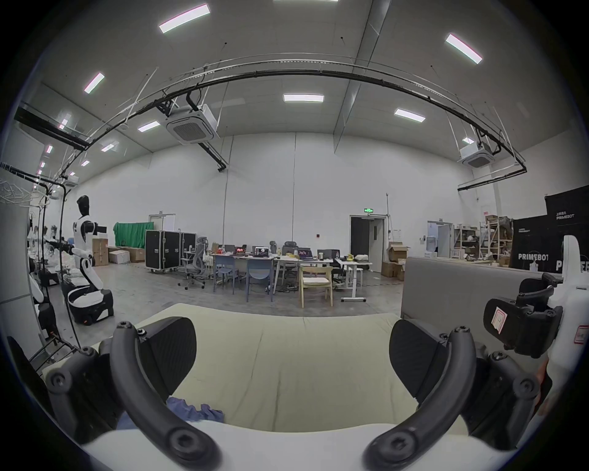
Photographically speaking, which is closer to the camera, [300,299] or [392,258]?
[300,299]

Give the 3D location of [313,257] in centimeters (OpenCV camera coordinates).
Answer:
(39.7, 45.6, 377.4)

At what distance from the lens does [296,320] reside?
1.266 metres

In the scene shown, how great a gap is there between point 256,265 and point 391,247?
4.983 metres

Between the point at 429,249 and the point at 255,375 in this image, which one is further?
the point at 429,249

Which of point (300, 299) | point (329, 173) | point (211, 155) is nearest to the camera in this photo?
point (300, 299)

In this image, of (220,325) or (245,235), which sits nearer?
(220,325)

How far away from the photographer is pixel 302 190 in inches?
244.98

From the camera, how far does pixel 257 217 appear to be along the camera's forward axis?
618.4cm

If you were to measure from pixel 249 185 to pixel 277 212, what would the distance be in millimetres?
1494

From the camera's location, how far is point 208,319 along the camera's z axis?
113.8 cm

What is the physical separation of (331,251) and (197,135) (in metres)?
3.971

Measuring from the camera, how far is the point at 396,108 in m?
4.132

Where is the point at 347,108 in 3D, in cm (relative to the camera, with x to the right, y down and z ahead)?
(152.0, -371.5, 402.1)

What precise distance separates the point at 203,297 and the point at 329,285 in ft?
7.738

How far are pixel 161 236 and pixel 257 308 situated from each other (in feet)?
12.363

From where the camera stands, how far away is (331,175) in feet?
20.490

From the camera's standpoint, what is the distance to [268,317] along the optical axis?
1300 mm

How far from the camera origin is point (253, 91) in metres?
3.995

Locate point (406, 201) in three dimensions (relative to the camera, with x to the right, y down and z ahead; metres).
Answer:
(4.629, -1.454, 6.218)

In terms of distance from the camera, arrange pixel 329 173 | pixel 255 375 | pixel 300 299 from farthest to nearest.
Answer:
pixel 329 173 → pixel 300 299 → pixel 255 375

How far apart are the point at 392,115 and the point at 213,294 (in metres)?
7.607

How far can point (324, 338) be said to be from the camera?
0.973 metres
